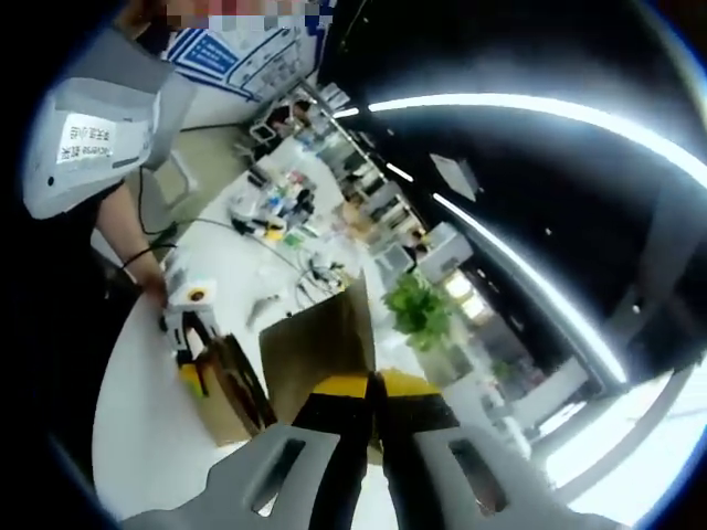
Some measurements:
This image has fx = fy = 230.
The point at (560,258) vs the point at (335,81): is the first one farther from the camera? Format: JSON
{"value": false}
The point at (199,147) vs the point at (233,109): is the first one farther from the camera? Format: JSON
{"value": false}
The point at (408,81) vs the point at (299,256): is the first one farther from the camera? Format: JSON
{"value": true}
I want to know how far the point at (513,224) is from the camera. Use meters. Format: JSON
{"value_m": 3.39}
